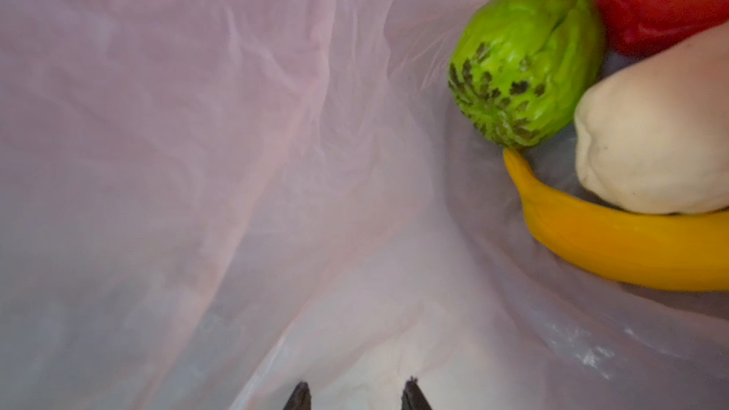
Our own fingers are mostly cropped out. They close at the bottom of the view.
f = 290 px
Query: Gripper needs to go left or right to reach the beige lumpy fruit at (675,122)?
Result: right
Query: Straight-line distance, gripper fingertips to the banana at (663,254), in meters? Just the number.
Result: 0.143
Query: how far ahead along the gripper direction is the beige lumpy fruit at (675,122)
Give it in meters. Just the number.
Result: 0.049
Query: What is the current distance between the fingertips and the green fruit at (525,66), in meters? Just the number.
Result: 0.154
